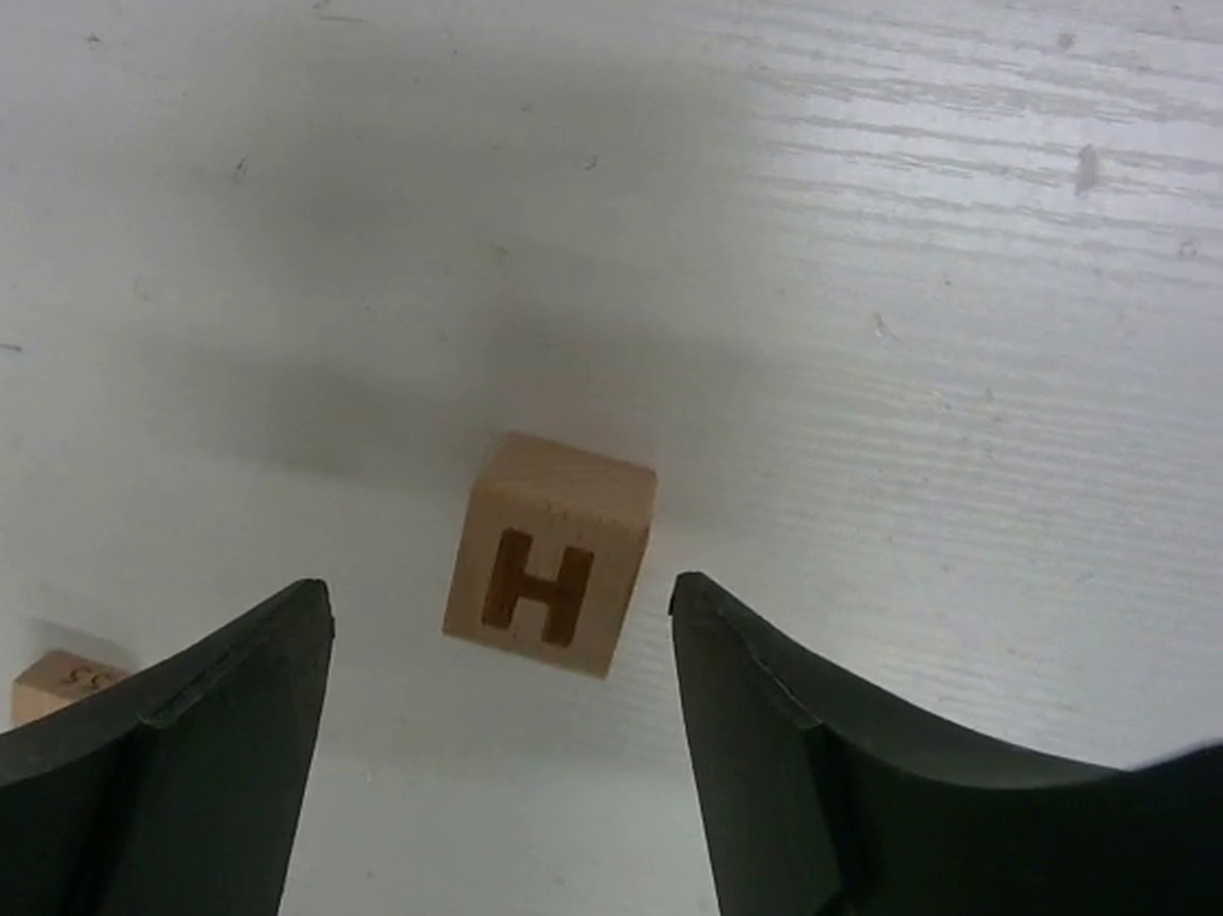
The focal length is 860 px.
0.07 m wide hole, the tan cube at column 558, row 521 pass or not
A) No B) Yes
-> B) Yes
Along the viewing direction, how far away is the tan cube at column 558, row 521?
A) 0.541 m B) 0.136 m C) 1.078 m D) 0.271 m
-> B) 0.136 m
